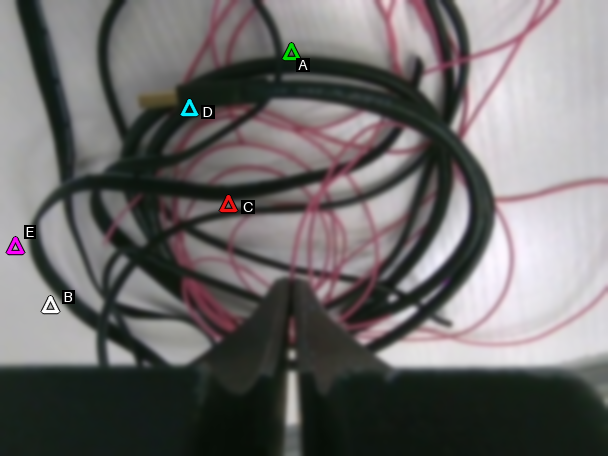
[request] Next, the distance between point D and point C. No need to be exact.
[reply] 2 in
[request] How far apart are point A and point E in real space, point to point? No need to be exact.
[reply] 6 in
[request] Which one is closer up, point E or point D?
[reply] Point D
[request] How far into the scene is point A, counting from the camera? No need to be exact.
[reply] 6 in
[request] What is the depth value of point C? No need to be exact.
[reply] 7 in
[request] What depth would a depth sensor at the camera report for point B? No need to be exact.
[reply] 8 in
